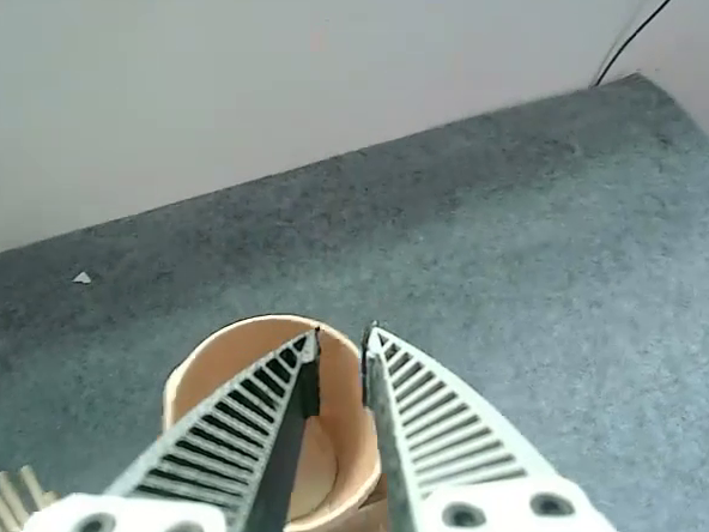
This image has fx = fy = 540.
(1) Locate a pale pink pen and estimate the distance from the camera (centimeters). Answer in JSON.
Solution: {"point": null, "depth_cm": null}
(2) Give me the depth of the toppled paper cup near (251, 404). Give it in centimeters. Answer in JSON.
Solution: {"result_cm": null}
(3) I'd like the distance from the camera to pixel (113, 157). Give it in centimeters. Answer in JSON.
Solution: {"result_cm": 39.4}
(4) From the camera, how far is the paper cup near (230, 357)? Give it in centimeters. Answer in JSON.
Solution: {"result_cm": 20.2}
